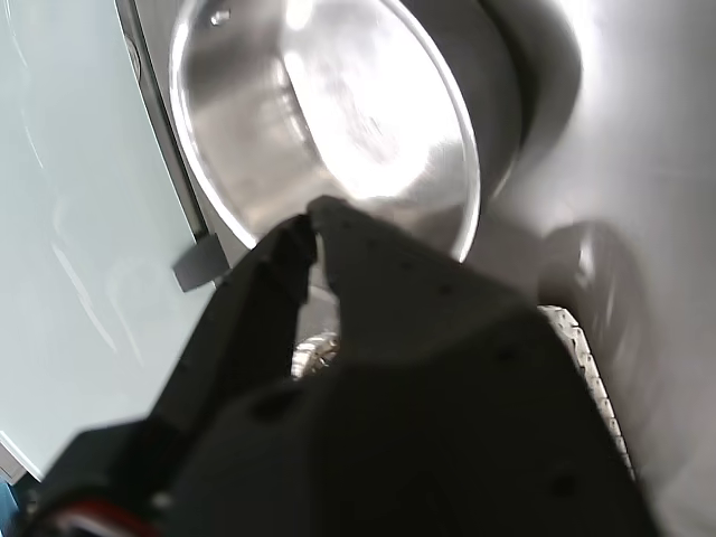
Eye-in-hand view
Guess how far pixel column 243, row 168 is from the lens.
33.4 cm
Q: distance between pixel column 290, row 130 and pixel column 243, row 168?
4.7 cm
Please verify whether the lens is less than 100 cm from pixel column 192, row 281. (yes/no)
Yes
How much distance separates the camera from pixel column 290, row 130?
34.7 cm
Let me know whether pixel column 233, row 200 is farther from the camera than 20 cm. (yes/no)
Yes
